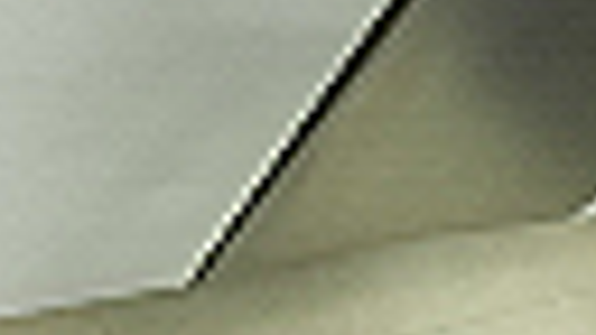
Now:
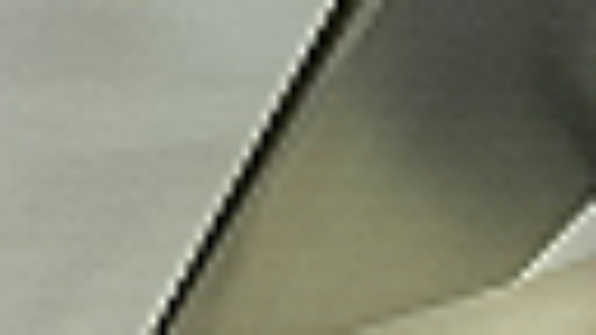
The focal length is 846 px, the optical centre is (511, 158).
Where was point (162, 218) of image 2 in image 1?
[268, 95]
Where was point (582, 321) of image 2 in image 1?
out of view
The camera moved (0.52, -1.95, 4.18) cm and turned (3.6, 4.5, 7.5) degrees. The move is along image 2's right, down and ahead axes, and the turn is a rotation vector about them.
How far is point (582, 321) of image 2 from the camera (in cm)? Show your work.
Match in image 1: out of view, so can't triangulate
Depth ≈ 149.9 cm
